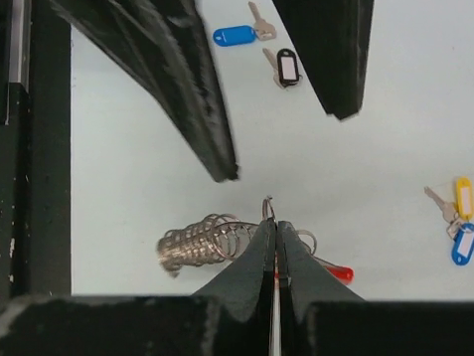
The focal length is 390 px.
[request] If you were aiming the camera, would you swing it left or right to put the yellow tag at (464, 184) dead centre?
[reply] Right
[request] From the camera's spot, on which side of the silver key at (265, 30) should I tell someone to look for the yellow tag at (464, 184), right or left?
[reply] Right
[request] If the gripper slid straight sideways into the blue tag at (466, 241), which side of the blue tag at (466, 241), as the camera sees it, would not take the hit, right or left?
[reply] Right
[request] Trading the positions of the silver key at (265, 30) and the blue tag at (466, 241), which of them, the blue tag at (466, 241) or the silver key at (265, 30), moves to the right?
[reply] The silver key
